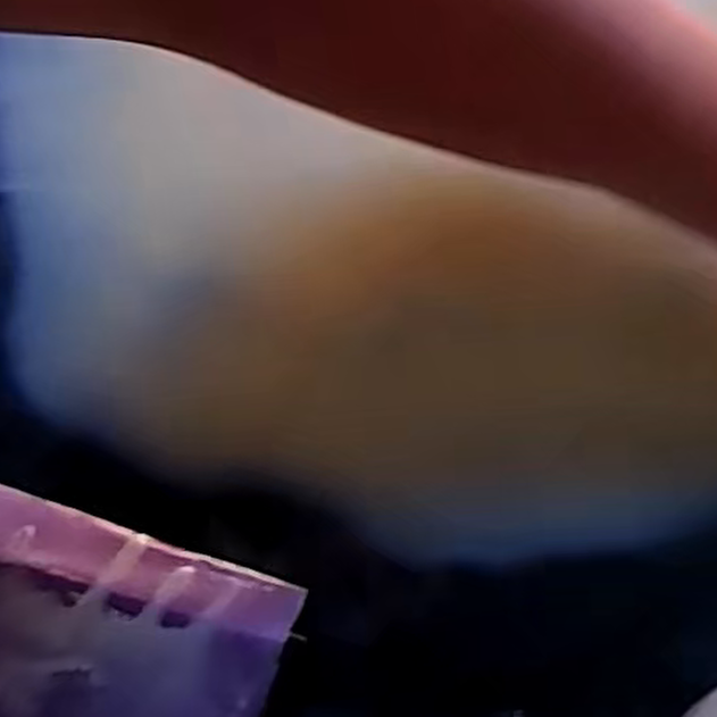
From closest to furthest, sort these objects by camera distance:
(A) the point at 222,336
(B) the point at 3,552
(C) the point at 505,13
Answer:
(C) the point at 505,13, (B) the point at 3,552, (A) the point at 222,336

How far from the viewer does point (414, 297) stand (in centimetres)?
31.7

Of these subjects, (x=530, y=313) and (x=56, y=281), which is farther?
(x=56, y=281)

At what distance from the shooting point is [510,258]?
310 mm

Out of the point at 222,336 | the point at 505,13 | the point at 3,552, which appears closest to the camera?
the point at 505,13

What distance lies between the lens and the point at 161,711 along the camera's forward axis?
26.7cm

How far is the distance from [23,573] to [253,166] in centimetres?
16.3

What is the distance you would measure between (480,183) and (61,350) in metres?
0.17

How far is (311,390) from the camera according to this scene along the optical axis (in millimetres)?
313

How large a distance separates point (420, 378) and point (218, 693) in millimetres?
121

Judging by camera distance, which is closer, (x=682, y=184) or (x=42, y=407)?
(x=682, y=184)

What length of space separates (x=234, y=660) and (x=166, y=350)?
11.7cm

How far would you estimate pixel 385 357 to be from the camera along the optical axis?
313mm

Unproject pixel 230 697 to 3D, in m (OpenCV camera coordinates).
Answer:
(-0.036, 0.101, 0.262)

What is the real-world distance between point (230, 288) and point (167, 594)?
0.372 ft

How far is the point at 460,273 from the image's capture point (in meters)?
0.31

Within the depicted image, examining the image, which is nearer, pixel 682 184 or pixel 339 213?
pixel 682 184

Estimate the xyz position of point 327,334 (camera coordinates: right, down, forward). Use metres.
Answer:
(-0.009, -0.009, 0.319)

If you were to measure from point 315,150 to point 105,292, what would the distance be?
0.10 metres

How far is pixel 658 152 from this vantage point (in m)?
0.24

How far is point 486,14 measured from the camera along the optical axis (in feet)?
0.77

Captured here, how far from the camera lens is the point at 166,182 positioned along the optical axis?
348 millimetres

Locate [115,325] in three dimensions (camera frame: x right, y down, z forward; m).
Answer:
(-0.086, -0.013, 0.337)
